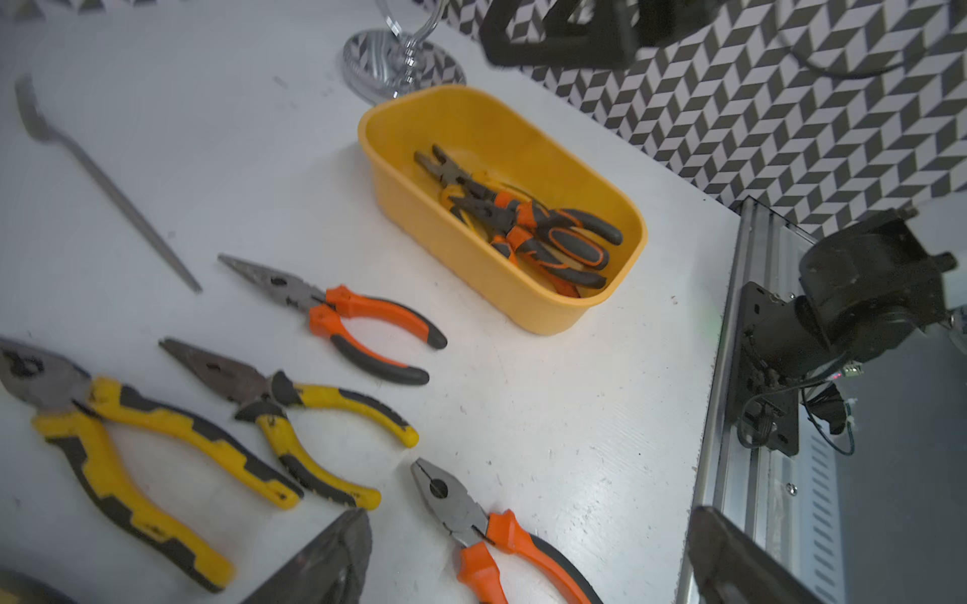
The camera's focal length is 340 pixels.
Say how far the tool tip is from the pliers located at column 471, row 517. Reply in plain English.
=> 123 mm in a straight line.
